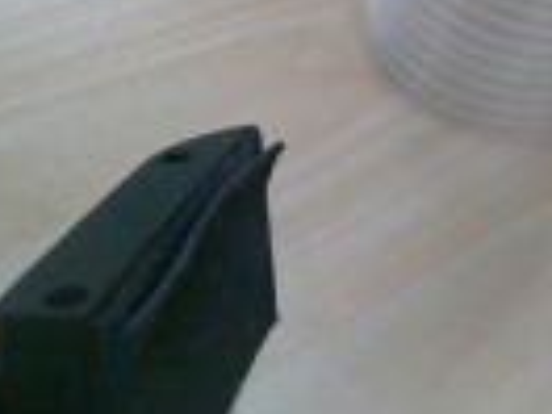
Q1. The spot at pixel (529, 115) is how far from the camera?
A1. About 20.6 centimetres.

Q2. Find the distance between the spot at pixel (85, 169) and the camera.
A2. About 19.9 centimetres.

Q3. Tell me the distance from the viewpoint to the spot at pixel (474, 395).
A3. About 17.7 centimetres.

Q4. Would the spot at pixel (319, 48) be farther from the viewpoint than the spot at pixel (18, 211)?
A4. Yes.

Q5. Give the 3D distance separating the spot at pixel (319, 48) and the spot at pixel (85, 169).
A5. About 6.2 centimetres.

